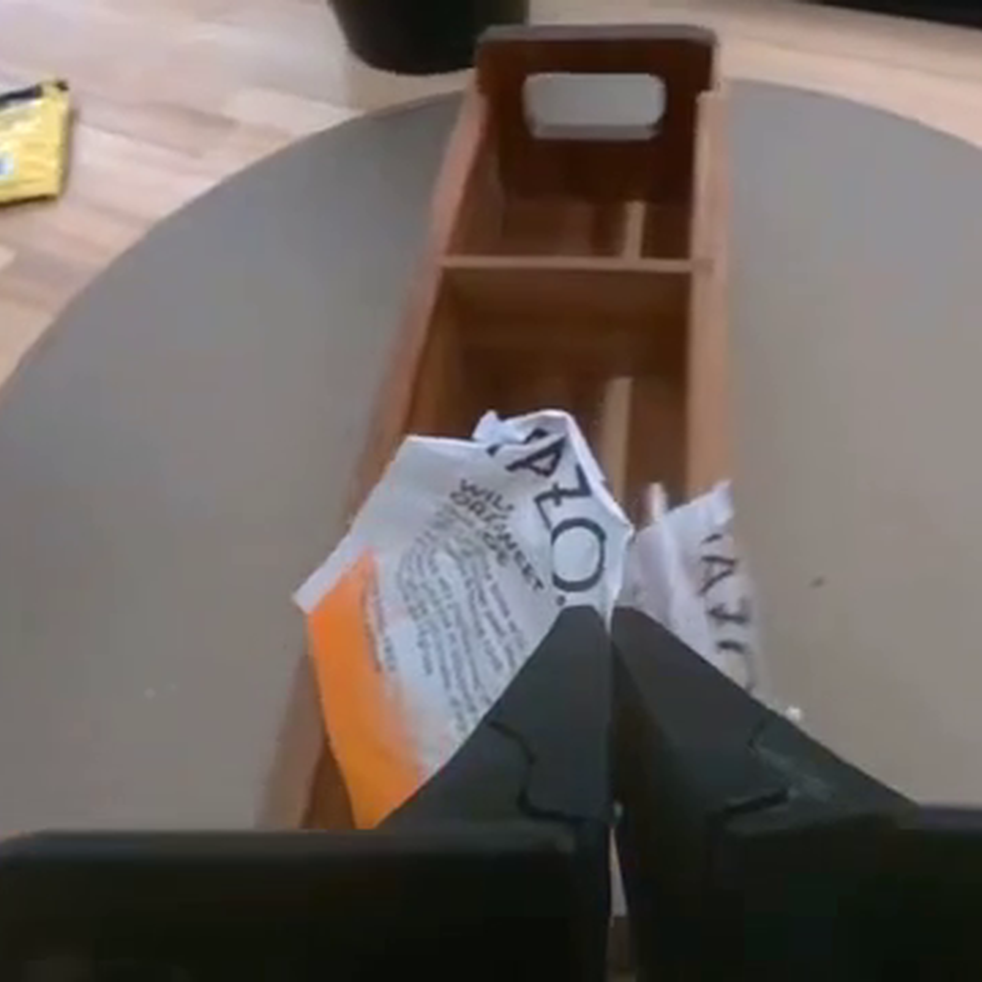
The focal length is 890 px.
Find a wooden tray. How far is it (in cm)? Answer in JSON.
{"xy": [566, 317], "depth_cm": 23.4}
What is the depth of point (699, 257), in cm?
22.2
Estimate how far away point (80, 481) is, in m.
0.261
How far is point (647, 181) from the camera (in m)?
0.280
